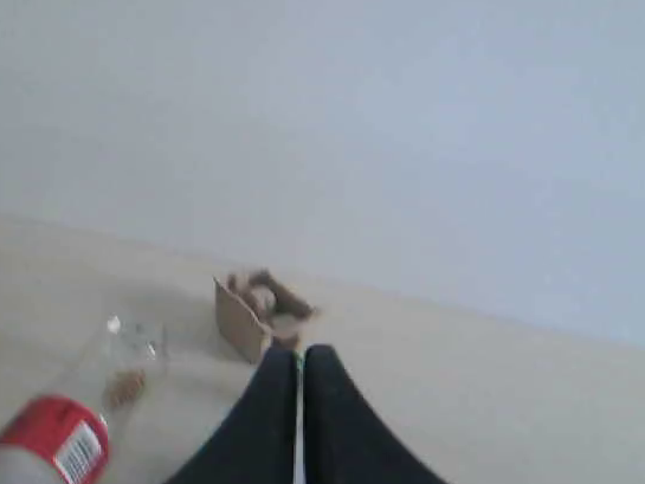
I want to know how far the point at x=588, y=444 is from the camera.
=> Approx. 51.1 centimetres
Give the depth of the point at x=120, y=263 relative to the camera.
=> Approx. 65.7 centimetres
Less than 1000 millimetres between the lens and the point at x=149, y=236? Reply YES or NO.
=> YES
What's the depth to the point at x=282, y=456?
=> Approx. 7.8 centimetres
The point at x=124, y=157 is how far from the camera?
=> Approx. 67.3 centimetres
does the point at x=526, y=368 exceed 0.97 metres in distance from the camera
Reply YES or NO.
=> NO
